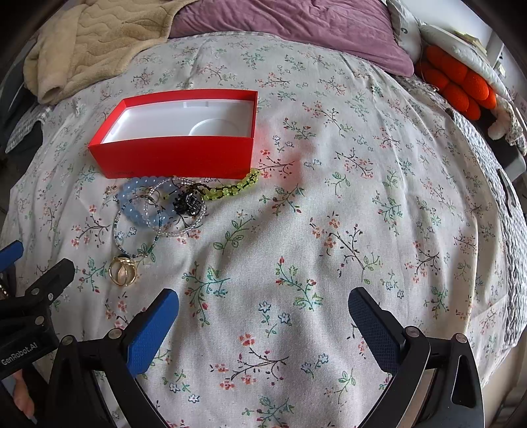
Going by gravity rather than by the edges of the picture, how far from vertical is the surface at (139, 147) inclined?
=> 1°
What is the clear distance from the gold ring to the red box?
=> 3.5 inches
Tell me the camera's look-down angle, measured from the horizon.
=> 61°
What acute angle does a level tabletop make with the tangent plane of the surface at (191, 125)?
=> 8°
